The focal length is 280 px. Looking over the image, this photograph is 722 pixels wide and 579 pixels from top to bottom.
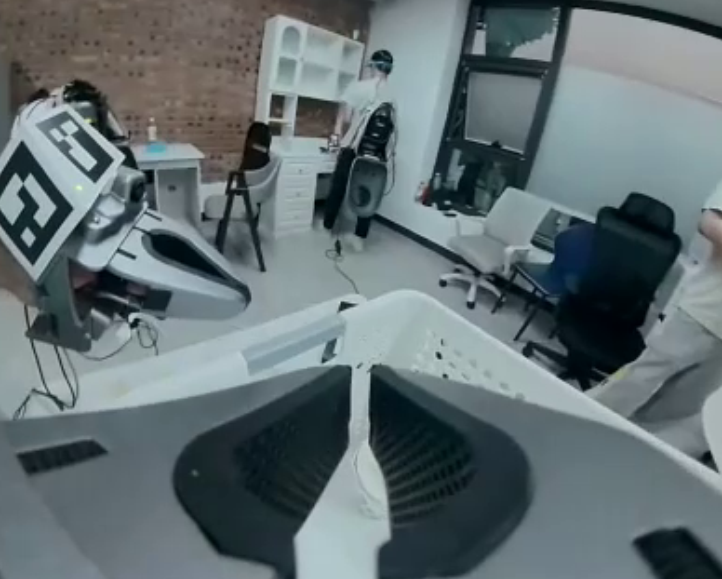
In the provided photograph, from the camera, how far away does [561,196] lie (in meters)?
2.016

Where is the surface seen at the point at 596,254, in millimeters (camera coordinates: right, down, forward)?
(1317, -143, 1296)

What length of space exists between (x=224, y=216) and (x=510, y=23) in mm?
3006

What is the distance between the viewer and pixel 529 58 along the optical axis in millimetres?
1721

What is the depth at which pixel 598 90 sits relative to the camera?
145.0cm

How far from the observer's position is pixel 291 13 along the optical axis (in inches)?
72.54

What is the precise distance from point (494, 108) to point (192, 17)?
9.298ft

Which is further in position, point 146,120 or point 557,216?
point 557,216

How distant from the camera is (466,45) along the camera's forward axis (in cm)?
200.3

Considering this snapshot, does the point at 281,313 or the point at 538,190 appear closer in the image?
the point at 281,313

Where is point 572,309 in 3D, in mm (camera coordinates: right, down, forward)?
(1158, 156, 1357)

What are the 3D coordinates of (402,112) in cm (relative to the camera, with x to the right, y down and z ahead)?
(43.3, -179.5, 249.1)

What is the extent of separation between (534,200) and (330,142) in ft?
7.135

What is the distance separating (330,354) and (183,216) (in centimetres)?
248.0

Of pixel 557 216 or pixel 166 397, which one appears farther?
pixel 557 216

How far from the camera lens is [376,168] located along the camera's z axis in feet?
7.140

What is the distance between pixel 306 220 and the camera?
2594 mm

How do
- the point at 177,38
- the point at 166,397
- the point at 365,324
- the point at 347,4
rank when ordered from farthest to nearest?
the point at 347,4 → the point at 177,38 → the point at 365,324 → the point at 166,397

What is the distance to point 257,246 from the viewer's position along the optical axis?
6.112 feet

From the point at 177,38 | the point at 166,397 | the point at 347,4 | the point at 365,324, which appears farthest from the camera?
the point at 347,4

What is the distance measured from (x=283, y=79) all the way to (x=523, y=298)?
9.427 ft

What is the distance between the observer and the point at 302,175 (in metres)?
2.307

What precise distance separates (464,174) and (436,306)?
111.74 inches
